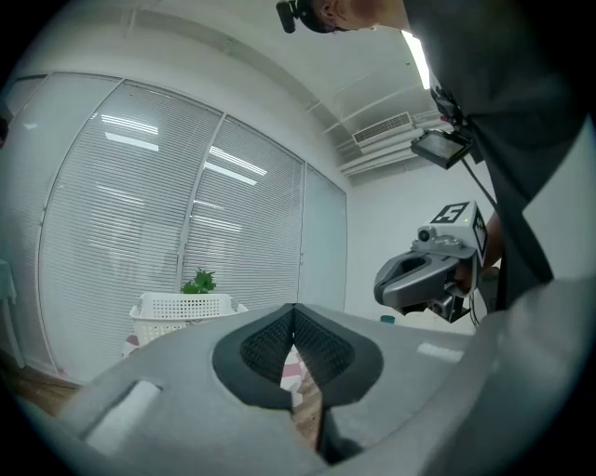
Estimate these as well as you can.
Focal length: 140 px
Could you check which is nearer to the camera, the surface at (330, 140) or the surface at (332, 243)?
the surface at (332, 243)
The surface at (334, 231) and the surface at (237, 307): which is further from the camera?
the surface at (334, 231)
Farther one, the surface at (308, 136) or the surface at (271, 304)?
the surface at (308, 136)
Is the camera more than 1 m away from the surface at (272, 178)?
yes
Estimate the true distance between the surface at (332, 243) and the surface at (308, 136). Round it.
around 1.7 m
